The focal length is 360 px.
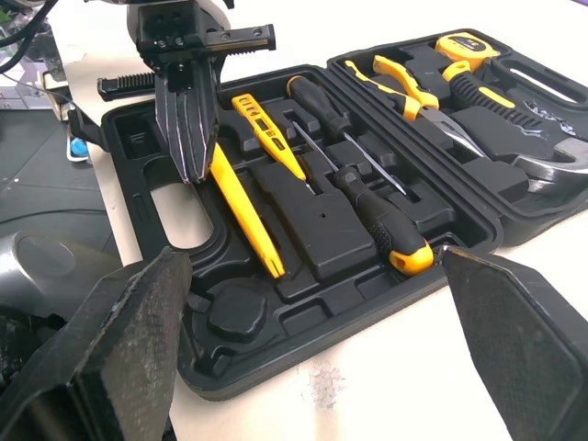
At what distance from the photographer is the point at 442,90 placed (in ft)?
1.046

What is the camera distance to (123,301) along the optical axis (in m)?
0.065

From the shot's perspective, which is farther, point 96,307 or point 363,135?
point 363,135

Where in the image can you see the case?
(296, 344)

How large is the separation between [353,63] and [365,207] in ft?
0.594

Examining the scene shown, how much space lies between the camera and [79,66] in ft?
1.231

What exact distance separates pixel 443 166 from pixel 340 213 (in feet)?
0.275

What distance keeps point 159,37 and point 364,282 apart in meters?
0.180

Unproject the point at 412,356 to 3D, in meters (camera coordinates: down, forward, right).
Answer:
(0.068, 0.181, 0.060)

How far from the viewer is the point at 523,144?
269mm

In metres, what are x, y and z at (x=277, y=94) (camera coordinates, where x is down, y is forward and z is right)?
(-0.115, 0.322, -0.014)

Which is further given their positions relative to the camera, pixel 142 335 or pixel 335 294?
pixel 335 294

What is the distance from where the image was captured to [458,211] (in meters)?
0.223

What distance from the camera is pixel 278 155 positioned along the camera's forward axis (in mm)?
256

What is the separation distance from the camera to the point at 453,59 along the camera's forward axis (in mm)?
352

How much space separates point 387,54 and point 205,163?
248mm

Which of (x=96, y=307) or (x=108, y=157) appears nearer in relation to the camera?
(x=96, y=307)

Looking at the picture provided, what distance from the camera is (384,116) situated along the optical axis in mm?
280
